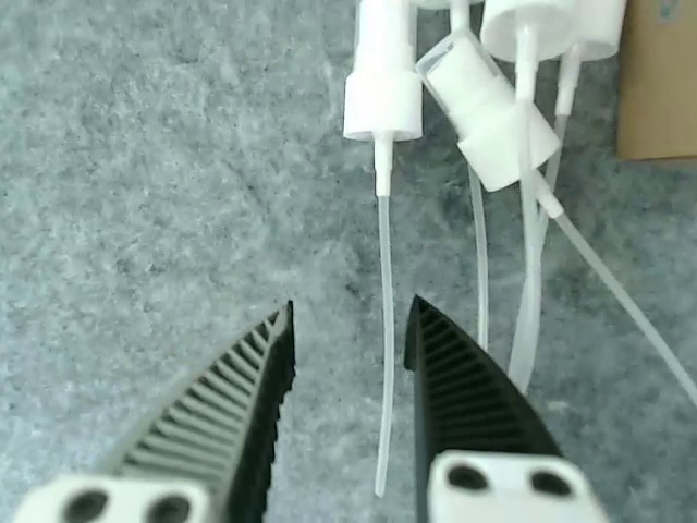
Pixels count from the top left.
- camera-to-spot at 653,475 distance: 159 mm
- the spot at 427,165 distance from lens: 147 mm
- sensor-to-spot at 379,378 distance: 159 mm
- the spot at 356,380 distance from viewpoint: 159 mm
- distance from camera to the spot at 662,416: 156 mm
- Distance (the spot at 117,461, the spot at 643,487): 160 mm
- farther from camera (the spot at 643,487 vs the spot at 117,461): the spot at 643,487
